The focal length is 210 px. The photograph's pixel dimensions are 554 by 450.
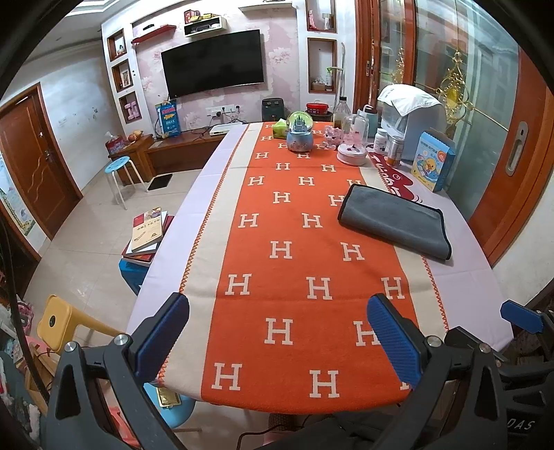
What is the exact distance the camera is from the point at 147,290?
0.390m

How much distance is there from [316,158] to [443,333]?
66.8 centimetres

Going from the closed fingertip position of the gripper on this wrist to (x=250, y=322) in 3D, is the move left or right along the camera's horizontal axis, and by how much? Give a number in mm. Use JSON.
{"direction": "left", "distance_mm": 44}

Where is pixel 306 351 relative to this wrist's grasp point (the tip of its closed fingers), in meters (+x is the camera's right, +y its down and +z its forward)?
(0.050, 0.155, 0.172)

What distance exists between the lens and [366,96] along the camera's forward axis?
4.544ft

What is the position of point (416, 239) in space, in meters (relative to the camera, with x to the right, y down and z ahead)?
(0.327, 0.011, 0.416)

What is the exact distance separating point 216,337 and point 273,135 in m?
0.822

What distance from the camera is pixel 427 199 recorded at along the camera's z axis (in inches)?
21.72

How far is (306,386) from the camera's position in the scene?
0.862 ft

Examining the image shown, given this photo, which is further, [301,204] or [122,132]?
[122,132]

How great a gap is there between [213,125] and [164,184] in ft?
2.964

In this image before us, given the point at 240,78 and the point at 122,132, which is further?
the point at 122,132

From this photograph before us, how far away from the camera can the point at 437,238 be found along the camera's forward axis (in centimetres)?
41.6

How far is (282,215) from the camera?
52.4 cm

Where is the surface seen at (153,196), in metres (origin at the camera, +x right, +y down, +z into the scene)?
(-1.313, -0.400, 1.990)

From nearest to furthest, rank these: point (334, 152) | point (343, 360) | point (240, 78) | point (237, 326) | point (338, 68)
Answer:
point (343, 360)
point (237, 326)
point (334, 152)
point (338, 68)
point (240, 78)

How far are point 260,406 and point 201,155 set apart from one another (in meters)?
2.333

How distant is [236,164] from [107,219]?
2014mm

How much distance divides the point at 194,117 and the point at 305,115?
2091mm

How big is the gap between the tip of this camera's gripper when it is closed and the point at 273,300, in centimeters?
25.5

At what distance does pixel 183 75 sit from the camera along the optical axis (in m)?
1.727

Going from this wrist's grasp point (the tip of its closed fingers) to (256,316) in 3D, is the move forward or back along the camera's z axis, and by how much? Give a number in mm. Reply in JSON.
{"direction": "forward", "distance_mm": 220}

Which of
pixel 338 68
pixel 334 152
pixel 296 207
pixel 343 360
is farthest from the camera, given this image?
pixel 338 68

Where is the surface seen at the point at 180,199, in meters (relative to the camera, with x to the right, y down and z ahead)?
(-0.920, -0.338, 1.905)

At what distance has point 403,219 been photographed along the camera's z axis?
47.5cm

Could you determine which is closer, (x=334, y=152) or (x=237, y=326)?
(x=237, y=326)

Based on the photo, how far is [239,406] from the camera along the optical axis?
245 millimetres
